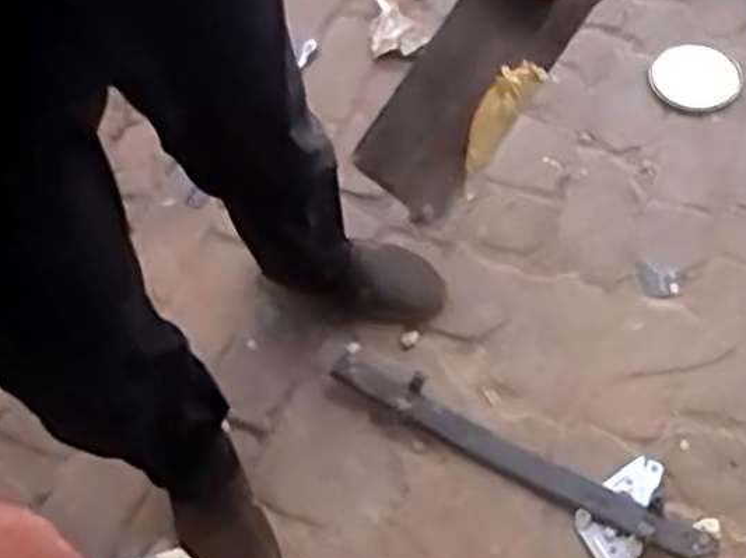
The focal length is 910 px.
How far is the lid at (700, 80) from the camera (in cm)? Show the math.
Endpoints: (647, 79), (742, 79)
Real size ≈ 16.2 cm
Size in the image = 742 − 647 = 95 px
Depth = focal length × real size ÷ size in the image = 910 × 16.2 ÷ 95 = 155.2 cm
